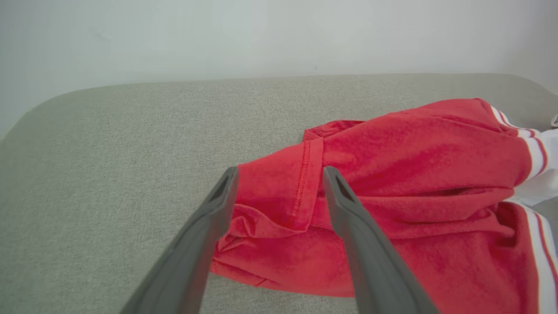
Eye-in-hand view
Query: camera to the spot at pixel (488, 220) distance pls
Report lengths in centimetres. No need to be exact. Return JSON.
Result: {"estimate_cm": 15}
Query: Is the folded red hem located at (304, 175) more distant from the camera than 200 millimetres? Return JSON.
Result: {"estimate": false}
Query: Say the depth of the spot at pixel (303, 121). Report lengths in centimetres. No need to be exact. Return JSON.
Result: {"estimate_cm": 28}
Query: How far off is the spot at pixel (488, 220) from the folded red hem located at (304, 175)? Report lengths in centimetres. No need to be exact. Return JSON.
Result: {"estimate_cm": 13}
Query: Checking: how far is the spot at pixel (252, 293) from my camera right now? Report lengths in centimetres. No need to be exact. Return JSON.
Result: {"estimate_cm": 16}
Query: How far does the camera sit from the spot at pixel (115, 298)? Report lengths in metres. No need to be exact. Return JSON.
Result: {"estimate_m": 0.15}
